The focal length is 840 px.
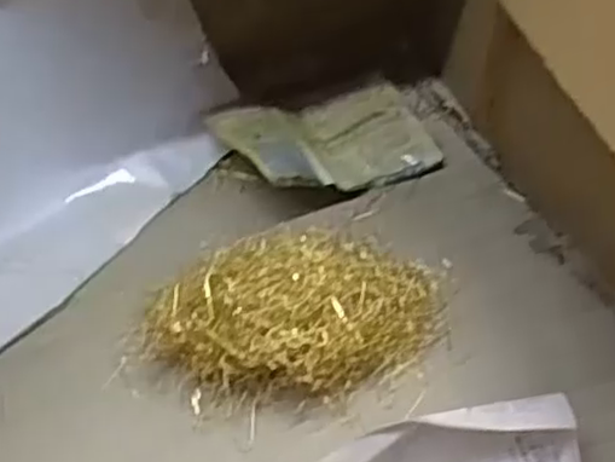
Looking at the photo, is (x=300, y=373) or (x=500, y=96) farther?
(x=500, y=96)

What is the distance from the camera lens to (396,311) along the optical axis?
64.8 centimetres

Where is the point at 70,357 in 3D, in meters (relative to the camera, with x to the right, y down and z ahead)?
(-0.182, 0.097, 0.641)

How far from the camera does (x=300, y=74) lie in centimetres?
90.9

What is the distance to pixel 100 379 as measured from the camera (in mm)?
631

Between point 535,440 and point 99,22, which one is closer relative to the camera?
point 535,440

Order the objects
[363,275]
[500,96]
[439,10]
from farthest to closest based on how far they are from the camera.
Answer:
[439,10]
[500,96]
[363,275]

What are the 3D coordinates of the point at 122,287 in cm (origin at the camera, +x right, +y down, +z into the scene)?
(-15.1, 4.6, 68.2)

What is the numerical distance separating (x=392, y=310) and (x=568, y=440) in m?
0.158

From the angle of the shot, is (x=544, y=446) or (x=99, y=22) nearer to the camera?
(x=544, y=446)

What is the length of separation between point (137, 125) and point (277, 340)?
0.943 ft

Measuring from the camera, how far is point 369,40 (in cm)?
89.9

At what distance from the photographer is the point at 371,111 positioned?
0.817 m

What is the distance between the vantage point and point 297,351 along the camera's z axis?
58.9 cm

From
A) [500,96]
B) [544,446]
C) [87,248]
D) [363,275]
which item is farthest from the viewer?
[500,96]

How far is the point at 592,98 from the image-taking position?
1.785 ft

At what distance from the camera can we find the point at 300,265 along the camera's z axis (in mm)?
623

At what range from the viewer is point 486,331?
2.189 ft

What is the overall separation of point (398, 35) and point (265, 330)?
0.433 meters

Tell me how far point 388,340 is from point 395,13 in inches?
15.64

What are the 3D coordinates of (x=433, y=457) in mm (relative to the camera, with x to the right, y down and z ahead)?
(84, 151, 562)

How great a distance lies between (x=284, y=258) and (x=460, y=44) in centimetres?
32.3

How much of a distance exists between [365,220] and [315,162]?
68 millimetres
